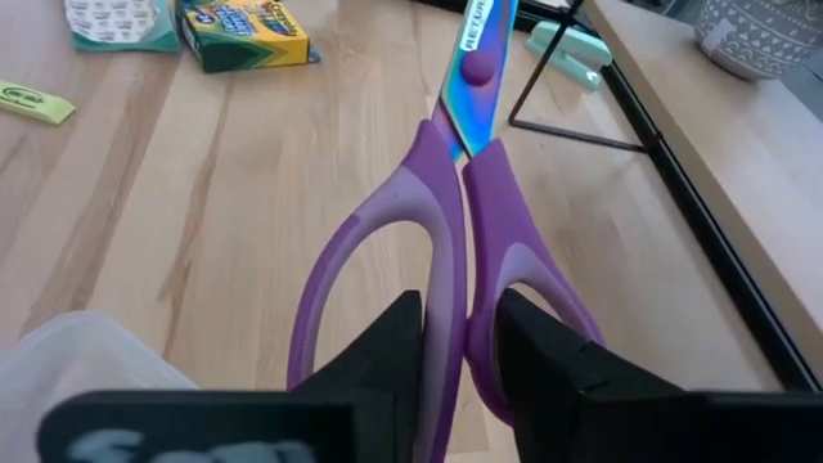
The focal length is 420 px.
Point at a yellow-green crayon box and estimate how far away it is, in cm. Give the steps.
Pixel: (244, 34)
Endpoints: (184, 36), (307, 36)
Size in the image = 307 - 184 = 123 px
Real size: about 10.6 cm
Distance = focal length * real size / size in the image = 420 * 10.6 / 123 = 36.2 cm
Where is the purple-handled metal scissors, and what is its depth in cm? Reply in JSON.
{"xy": [418, 198], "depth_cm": 10.3}
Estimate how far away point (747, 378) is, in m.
0.354
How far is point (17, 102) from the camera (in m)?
0.282
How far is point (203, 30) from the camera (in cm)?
35.1
